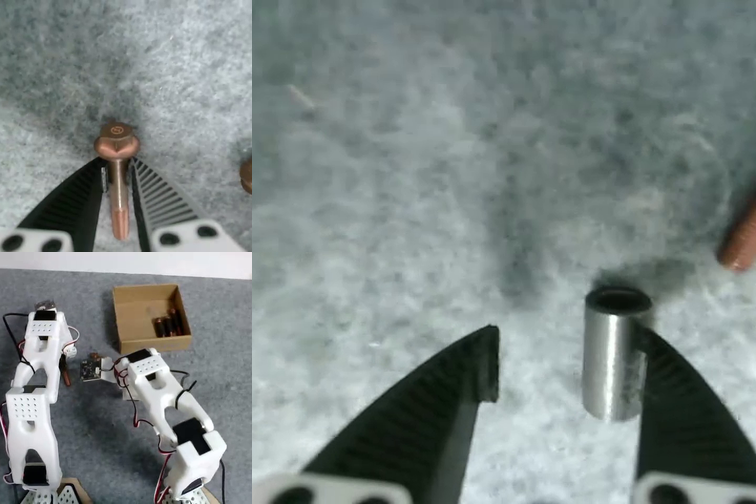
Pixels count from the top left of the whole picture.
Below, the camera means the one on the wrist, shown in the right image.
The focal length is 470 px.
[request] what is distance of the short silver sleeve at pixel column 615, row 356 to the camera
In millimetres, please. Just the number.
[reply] 118
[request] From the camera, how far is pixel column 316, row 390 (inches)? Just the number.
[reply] 5.5
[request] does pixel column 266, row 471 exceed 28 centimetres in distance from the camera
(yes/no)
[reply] No
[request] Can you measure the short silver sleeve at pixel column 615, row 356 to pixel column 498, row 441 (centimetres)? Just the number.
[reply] 5.5
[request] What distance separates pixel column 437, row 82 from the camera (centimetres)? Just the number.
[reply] 11.0
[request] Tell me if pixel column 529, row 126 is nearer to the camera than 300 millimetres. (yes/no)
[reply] Yes
